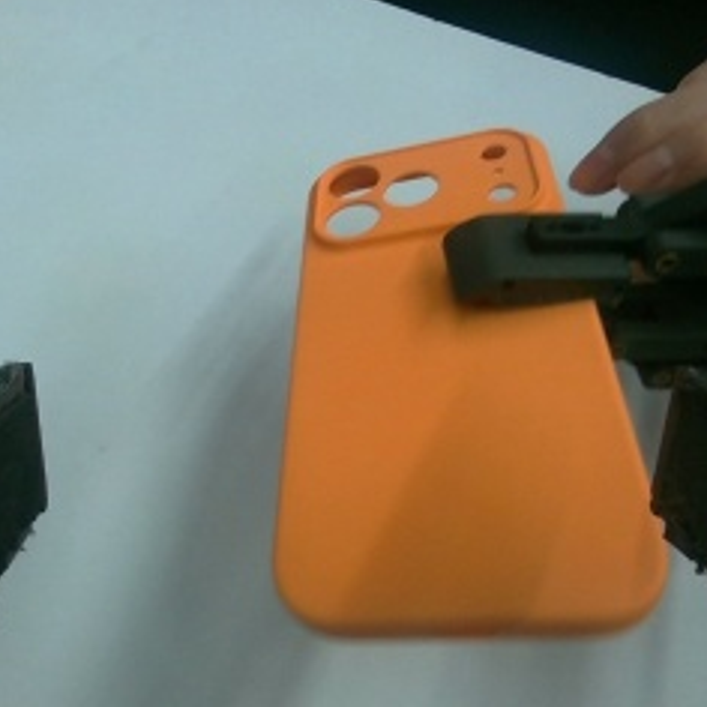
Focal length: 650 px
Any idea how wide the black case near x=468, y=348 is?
This image doesn't seem to have a black case in it.

